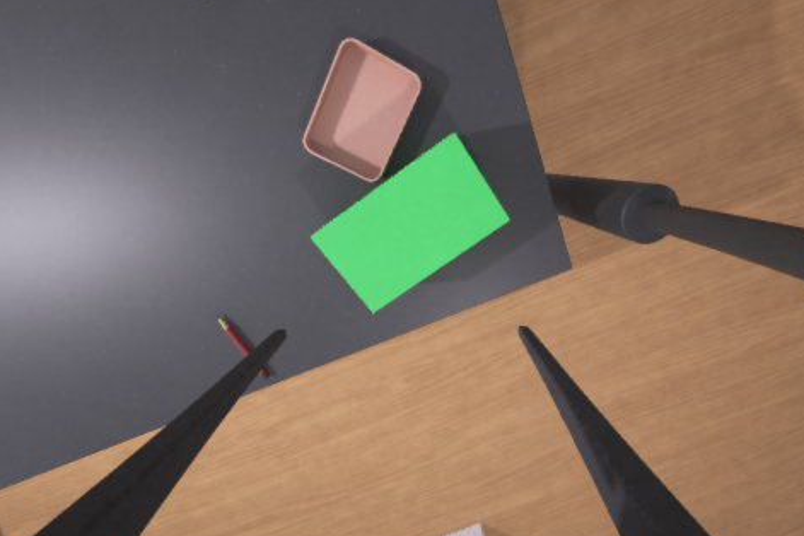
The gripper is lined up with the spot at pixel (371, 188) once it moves 7 cm to the left and 4 cm up.
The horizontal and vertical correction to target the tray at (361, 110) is 8 cm to the left and 14 cm up.
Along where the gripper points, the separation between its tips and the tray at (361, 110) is 35 cm.
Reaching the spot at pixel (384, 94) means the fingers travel 4 cm to the left, 16 cm up and 36 cm forward.
